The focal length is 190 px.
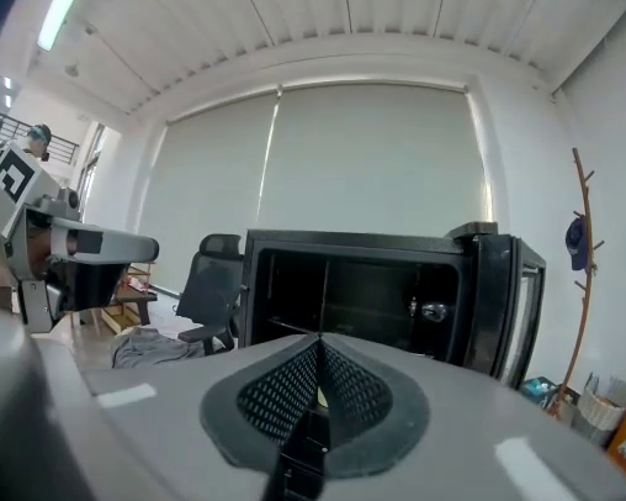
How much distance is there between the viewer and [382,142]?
4.216 ft

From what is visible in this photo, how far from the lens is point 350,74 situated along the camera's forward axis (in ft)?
4.218

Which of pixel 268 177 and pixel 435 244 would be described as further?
pixel 268 177

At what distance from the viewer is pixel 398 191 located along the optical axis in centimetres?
125.1

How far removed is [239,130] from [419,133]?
1670 millimetres

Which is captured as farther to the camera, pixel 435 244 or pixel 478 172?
pixel 478 172

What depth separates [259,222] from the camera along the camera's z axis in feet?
4.965

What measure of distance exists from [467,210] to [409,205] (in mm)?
461

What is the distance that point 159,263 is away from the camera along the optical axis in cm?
182.9

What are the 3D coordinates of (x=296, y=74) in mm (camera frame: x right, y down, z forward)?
(-178, -1641, 1353)

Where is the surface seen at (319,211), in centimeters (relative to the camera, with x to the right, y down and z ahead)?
(5.0, -29.3, 139.1)

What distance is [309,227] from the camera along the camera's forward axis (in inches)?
55.27

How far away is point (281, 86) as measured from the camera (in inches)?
58.64

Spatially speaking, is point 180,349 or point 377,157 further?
point 377,157

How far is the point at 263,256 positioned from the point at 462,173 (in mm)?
1577

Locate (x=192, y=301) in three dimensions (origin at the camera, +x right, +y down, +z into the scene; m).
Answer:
(-0.819, 0.351, 1.147)

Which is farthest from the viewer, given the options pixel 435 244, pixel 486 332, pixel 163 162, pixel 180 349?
pixel 163 162

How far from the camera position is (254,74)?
1373 millimetres

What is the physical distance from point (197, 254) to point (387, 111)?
75.23 inches

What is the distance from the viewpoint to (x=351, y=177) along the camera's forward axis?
1.338m

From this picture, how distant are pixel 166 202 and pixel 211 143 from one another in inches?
33.56

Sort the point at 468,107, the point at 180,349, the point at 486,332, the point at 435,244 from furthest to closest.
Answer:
the point at 468,107, the point at 180,349, the point at 435,244, the point at 486,332

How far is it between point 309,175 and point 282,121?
0.652 m
